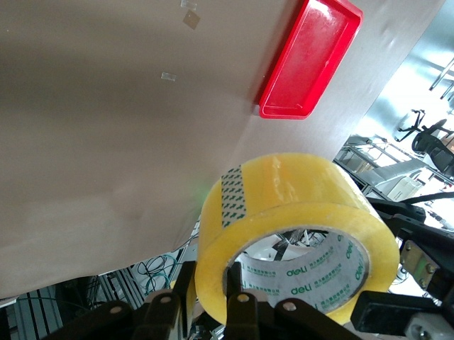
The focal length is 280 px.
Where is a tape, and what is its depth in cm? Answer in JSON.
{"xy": [278, 194], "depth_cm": 12.5}
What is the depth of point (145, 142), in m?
0.617
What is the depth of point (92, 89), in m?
0.474
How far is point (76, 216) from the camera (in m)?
0.630
